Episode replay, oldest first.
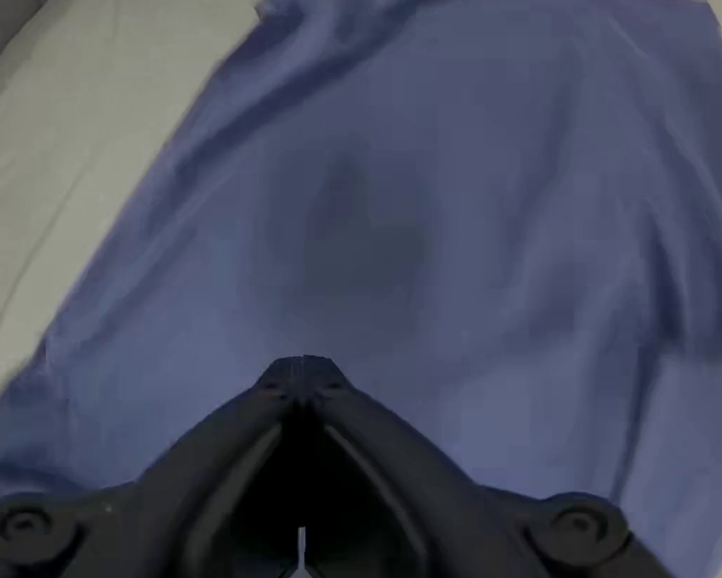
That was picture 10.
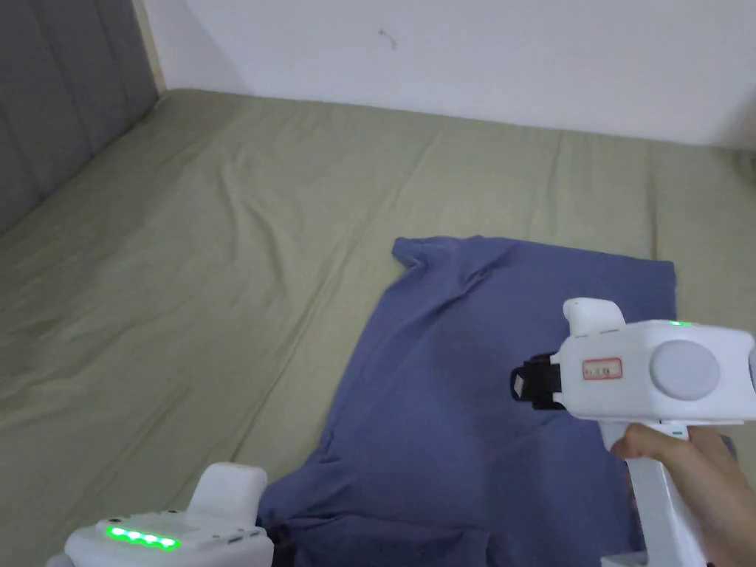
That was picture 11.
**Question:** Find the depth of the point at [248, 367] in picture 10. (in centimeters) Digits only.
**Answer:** 21.7

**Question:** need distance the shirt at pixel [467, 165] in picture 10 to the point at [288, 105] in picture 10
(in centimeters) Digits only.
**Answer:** 13.6

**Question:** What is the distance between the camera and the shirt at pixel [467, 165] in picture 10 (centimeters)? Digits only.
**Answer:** 23.5

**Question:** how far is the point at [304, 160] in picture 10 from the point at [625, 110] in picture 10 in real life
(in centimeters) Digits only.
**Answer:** 23.4

